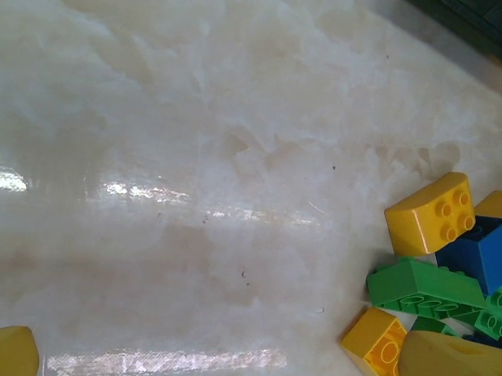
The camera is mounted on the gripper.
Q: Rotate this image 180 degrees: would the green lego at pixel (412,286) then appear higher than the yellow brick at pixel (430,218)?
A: Yes
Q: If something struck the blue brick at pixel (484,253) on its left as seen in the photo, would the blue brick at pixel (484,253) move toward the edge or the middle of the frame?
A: The edge
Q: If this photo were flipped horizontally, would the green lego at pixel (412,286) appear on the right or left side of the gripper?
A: Left
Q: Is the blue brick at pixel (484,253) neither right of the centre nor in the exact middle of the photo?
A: No
